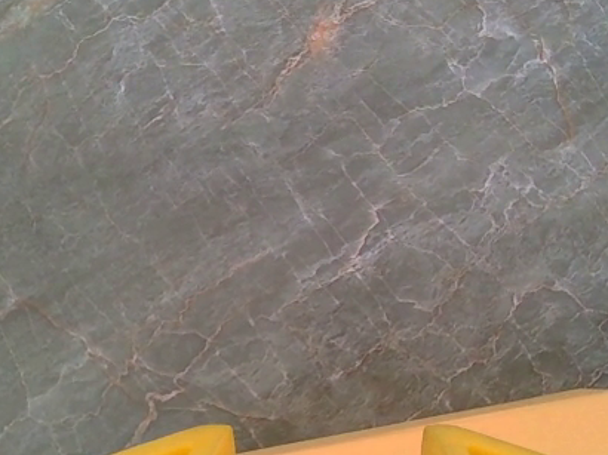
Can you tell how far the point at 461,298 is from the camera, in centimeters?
approx. 20.7 cm
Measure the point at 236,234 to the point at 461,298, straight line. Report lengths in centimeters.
approx. 8.5 cm
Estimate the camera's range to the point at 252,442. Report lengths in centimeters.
approx. 20.6 cm
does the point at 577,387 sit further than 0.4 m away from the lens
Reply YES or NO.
NO
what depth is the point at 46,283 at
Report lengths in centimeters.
approx. 22.1 cm
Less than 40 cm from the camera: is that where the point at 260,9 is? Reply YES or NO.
YES
